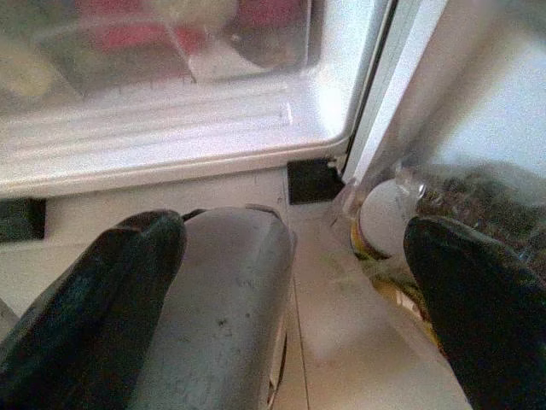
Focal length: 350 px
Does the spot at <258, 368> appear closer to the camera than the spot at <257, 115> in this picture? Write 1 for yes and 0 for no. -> 1
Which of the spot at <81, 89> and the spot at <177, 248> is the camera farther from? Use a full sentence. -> Depth comparison of the spot at <81, 89> and the spot at <177, 248>: the farther is the spot at <81, 89>.
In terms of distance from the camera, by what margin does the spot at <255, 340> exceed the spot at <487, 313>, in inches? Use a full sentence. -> The distance from the camera to the spot at <255, 340> exceeds that to the spot at <487, 313> by 1.6 in.
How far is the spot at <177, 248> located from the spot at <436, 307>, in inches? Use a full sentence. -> The spot at <177, 248> and the spot at <436, 307> sit about 2.8 in from each other.
